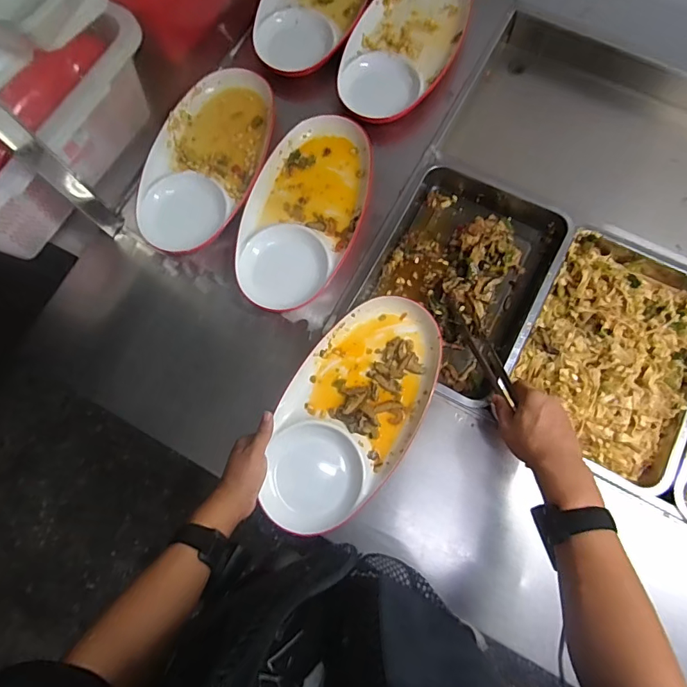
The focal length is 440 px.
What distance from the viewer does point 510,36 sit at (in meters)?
0.877

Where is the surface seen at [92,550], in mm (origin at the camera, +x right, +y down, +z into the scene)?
(-741, 611, 1321)

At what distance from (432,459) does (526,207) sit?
0.444 m

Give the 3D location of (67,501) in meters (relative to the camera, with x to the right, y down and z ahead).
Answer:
(-0.835, 0.477, 1.356)

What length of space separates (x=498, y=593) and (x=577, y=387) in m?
0.318

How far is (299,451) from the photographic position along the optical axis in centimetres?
59.5

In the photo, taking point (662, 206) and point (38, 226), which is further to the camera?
point (662, 206)

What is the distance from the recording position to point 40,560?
1.300 metres

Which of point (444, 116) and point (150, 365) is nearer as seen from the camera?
point (150, 365)

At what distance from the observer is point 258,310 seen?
0.685 m

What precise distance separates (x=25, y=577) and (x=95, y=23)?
1.406 metres

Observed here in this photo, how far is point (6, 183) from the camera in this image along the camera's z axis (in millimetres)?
602

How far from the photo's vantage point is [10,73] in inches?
23.96

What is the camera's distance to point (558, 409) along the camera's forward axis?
1.653 feet

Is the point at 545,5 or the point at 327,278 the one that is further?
the point at 545,5

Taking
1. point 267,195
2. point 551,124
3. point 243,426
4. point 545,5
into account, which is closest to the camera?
point 243,426

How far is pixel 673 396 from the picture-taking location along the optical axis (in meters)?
0.620

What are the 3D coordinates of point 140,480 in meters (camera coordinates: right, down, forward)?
(-0.622, 0.420, 1.373)

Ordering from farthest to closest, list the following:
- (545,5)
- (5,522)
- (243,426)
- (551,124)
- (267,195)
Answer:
(545,5)
(5,522)
(551,124)
(267,195)
(243,426)

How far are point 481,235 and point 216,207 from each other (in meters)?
0.425

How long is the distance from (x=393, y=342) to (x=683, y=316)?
17.20 inches

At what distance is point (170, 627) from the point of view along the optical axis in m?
0.418

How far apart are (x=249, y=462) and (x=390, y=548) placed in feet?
0.749
